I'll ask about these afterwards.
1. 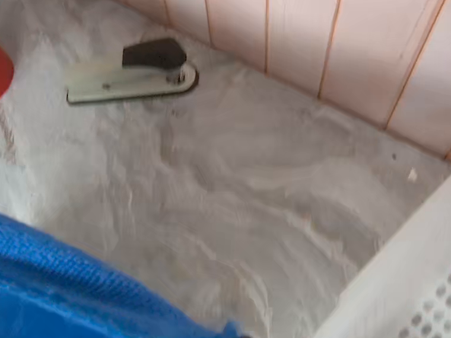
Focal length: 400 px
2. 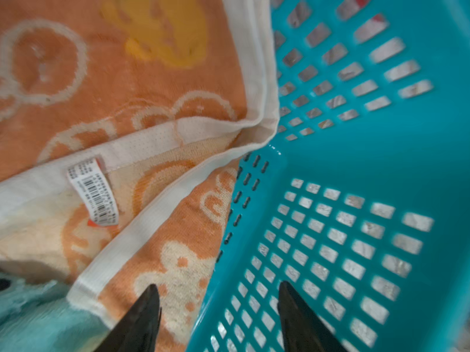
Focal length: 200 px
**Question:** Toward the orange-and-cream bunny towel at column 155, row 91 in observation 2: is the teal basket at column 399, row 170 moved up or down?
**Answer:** up

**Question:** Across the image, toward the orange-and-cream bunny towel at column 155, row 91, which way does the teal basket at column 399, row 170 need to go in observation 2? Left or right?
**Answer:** left

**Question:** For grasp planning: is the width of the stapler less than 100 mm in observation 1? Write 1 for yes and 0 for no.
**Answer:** 1

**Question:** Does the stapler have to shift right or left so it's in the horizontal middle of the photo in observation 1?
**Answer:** right

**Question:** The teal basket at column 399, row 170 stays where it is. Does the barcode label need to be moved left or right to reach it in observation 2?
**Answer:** right

